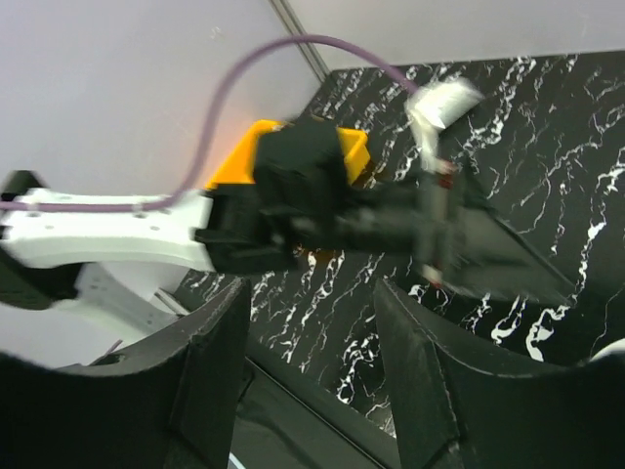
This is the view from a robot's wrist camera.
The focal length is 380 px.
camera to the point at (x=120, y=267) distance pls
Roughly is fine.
About 851 millimeters from the camera.
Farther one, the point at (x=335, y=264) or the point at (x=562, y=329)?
The point at (x=335, y=264) sits farther back.
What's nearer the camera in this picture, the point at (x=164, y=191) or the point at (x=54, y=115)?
Looks like the point at (x=54, y=115).
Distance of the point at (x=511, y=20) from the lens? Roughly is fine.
About 677 millimeters from the camera.
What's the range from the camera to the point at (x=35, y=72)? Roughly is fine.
I'd say 661 millimeters.
